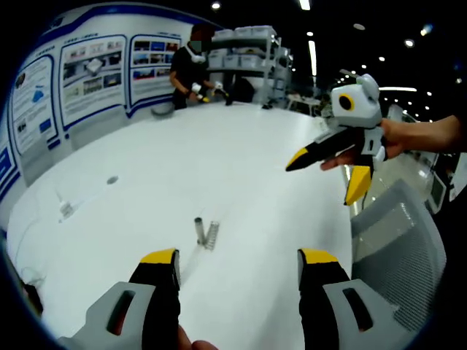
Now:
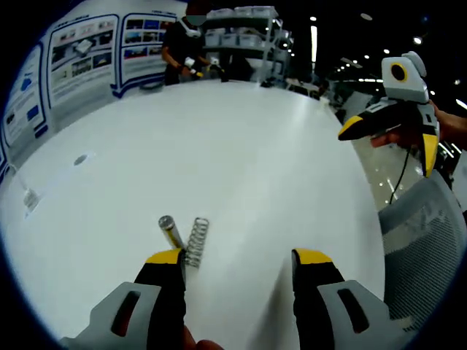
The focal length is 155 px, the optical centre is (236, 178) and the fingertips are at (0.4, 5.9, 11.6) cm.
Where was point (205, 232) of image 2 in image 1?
[216, 231]
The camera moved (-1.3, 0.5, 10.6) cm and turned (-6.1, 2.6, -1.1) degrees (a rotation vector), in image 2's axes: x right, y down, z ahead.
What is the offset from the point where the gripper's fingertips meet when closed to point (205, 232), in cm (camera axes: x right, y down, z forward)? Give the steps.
Same point in image 1: (216, 231)
Lens distortion: too large to triangulate
Estimated depth: about 15.4 cm
Right of the camera: about -3.2 cm
Down from the camera: about 5.6 cm
Offset = (right, down, depth) - fingertips = (-3.2, 5.6, 15.4) - (0.4, 5.9, 11.6) = (-3.6, -0.3, 3.8) cm
Would the fingertips close on that exact spot? no
